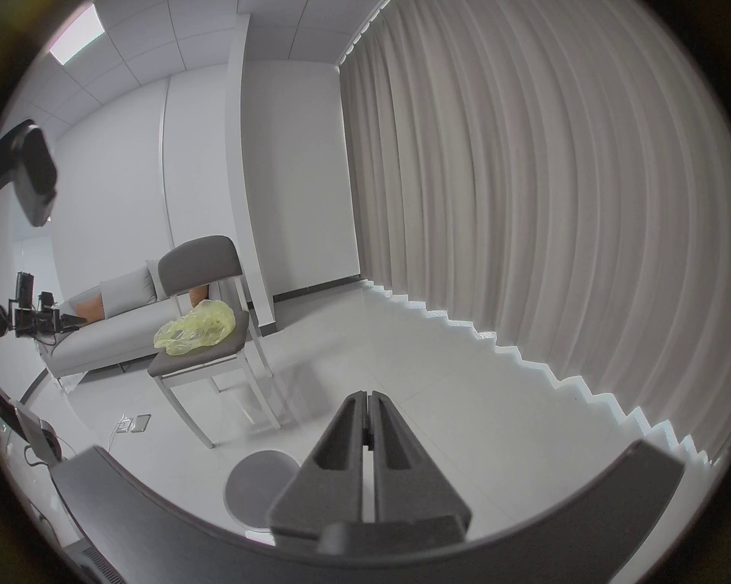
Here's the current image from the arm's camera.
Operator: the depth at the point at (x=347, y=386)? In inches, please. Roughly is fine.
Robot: 36 in.
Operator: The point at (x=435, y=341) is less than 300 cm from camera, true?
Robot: Yes.
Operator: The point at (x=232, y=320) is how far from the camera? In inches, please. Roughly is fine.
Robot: 24 in.
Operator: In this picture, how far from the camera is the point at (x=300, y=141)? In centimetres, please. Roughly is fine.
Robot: 178 cm.
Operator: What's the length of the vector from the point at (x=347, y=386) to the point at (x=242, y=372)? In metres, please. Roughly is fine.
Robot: 0.68 m.
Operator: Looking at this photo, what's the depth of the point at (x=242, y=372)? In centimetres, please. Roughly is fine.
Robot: 105 cm.
